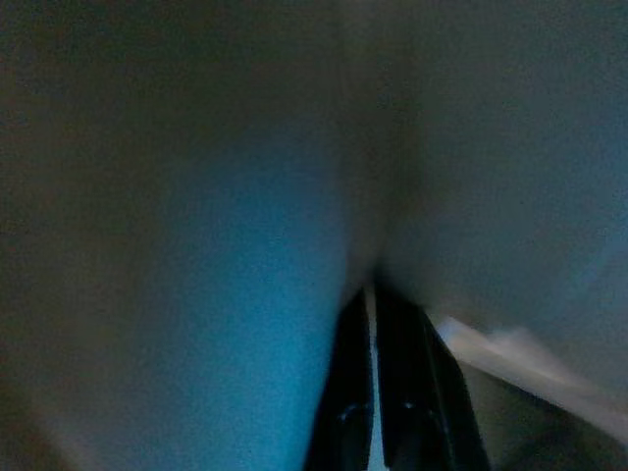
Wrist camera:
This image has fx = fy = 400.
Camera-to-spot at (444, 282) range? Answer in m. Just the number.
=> 0.082
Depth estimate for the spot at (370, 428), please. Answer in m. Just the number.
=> 0.071
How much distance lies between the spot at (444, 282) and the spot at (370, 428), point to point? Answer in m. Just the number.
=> 0.032
